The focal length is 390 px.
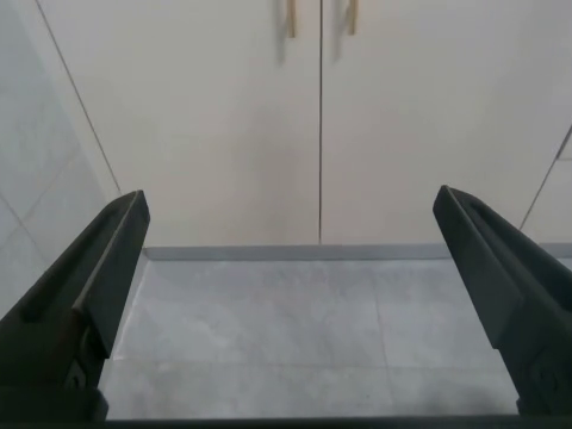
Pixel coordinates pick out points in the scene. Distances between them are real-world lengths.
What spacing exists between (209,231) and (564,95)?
0.661 meters

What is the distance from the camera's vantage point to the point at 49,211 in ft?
1.968

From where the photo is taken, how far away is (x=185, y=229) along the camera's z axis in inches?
32.19

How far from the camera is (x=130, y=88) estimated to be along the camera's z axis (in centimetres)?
60.3

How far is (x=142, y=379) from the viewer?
756 mm

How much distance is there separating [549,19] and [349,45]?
0.264m

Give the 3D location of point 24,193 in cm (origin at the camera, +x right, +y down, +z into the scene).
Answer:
(-38.3, -3.1, 54.5)

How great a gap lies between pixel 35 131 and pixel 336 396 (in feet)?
2.233

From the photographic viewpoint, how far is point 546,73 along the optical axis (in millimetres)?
590

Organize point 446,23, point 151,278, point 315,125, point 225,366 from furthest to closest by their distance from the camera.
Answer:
point 151,278 → point 225,366 → point 315,125 → point 446,23

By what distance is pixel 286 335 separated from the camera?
2.695 ft

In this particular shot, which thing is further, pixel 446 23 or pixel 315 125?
pixel 315 125

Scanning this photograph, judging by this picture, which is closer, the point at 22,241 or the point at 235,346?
the point at 22,241

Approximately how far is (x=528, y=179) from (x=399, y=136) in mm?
266

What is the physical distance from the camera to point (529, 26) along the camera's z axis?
1.784ft

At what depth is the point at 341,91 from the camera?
606mm

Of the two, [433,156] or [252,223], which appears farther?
[252,223]

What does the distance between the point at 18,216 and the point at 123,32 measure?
0.995 feet

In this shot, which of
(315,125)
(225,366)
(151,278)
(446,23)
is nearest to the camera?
(446,23)

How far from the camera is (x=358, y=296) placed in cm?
88.4

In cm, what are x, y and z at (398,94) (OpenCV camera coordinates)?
(17.2, -18.5, 61.1)

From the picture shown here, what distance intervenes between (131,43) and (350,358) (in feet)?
2.231

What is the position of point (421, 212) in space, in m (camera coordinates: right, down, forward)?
(0.265, -0.004, 0.784)
